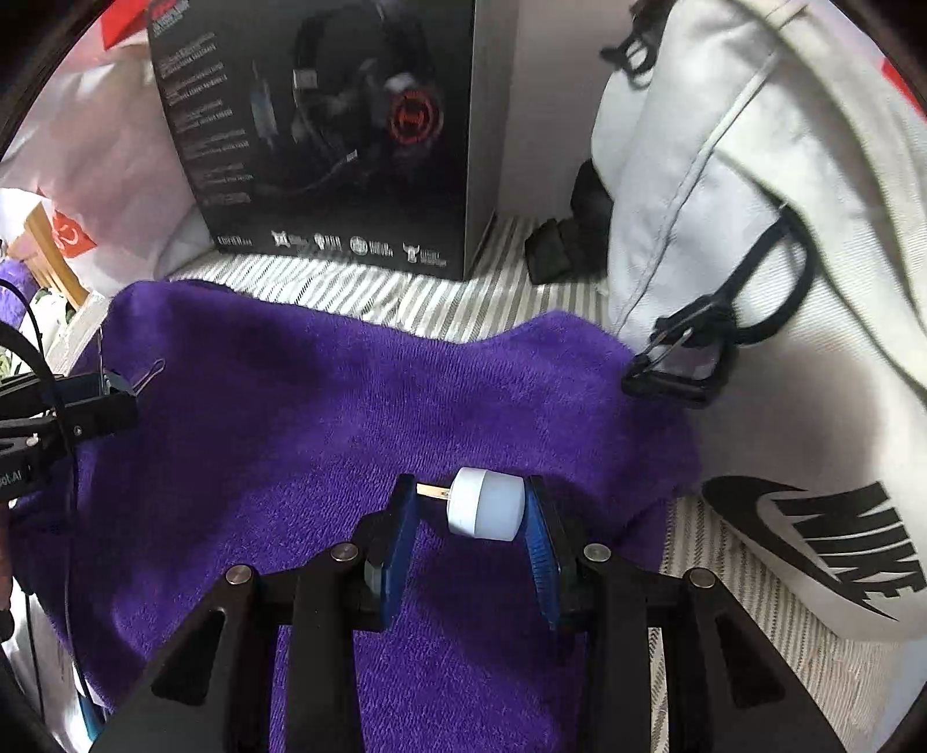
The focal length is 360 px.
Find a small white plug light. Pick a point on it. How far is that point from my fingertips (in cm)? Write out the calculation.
Where the fingertips would meet: pixel (474, 493), depth: about 12.9 cm
Small white plug light: pixel (486, 512), depth: about 10.4 cm
Ahead = object depth - fingertip depth = 10.4 - 12.9 = -2.5 cm
Right of the fingertips: about 0.4 cm
Down from the fingertips: about -0.1 cm
Distance = sqrt(ahead^2 + right^2 + down^2) = sqrt((-2.5)^2 + 0.4^2 + (-0.1)^2) = 2.5 cm
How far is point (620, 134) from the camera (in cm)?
11.5
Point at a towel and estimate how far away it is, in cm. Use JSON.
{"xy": [324, 417], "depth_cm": 14.5}
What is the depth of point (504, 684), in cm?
9.4
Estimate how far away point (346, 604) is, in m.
0.061
